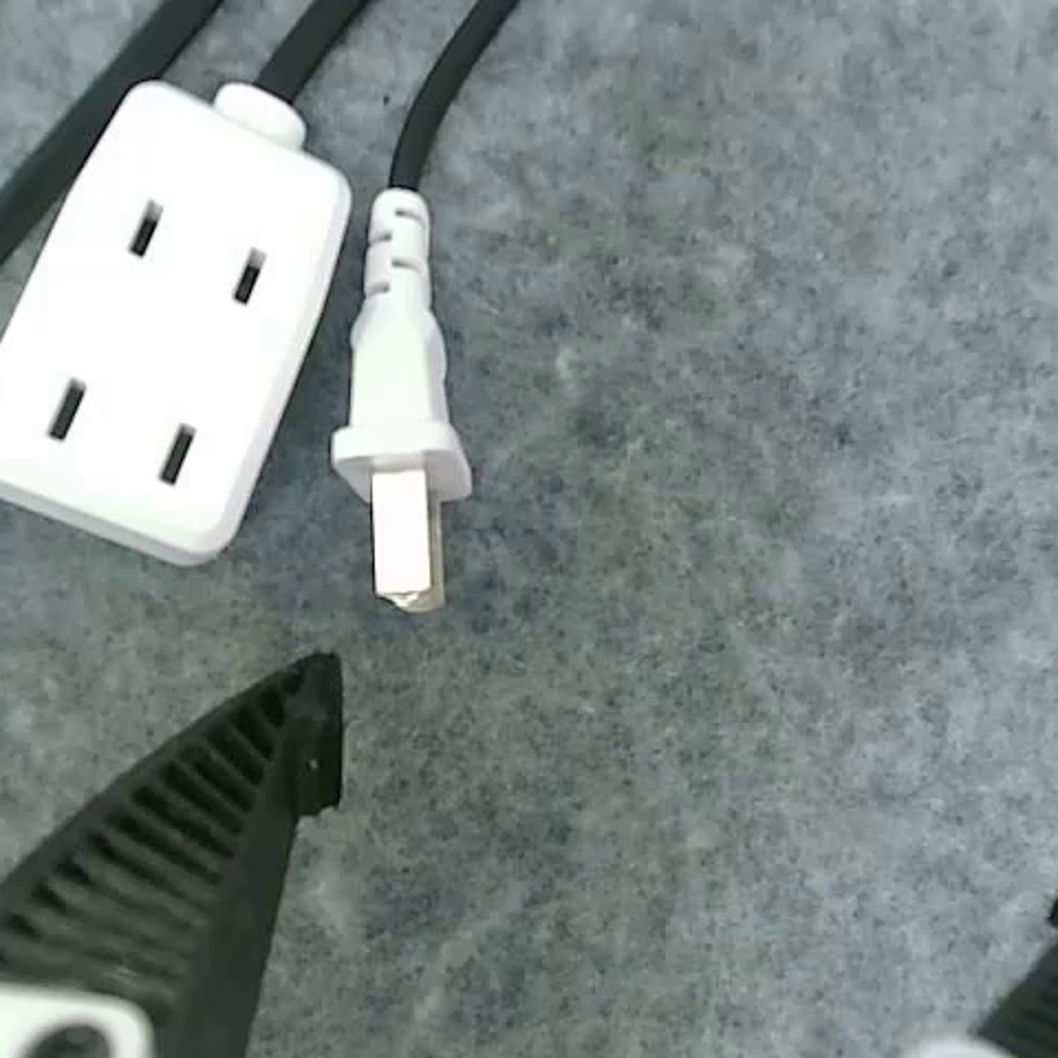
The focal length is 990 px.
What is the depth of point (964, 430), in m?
0.153
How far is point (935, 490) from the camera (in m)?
0.152
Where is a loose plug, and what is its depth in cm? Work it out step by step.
Pixel: (408, 419)
Endpoints: (367, 254), (425, 611)
Apparent size = √((425 - 367)² + (611 - 254)²) = 362 px
Actual size ≈ 4.5 cm
Depth = focal length × actual size / apparent size = 990 × 4.5 / 362 = 12.3 cm
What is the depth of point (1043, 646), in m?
0.155
